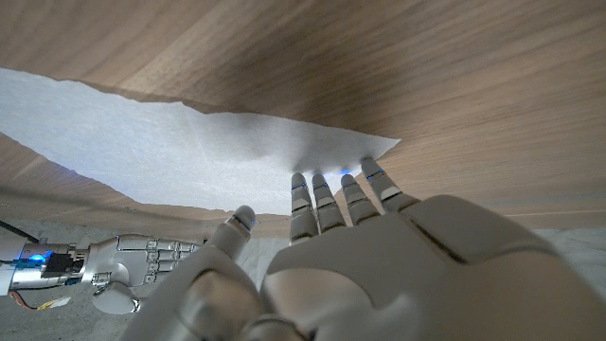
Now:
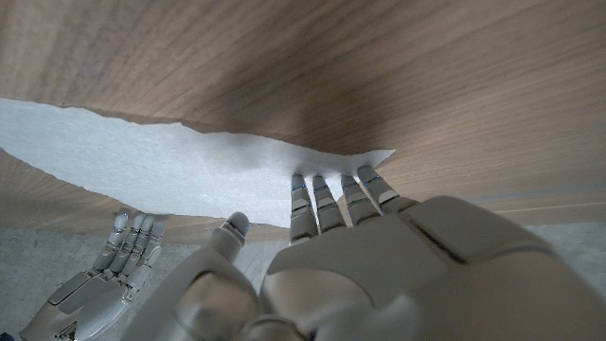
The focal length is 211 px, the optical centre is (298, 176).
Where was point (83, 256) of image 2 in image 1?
[86, 244]
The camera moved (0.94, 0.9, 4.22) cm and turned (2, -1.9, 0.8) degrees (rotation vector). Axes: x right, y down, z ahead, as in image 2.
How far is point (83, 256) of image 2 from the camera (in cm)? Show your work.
Match in image 1: (86, 244)
Lens distortion: small, but non-square pixels can throw off triangulation
Estimated depth ≈ 67.8 cm
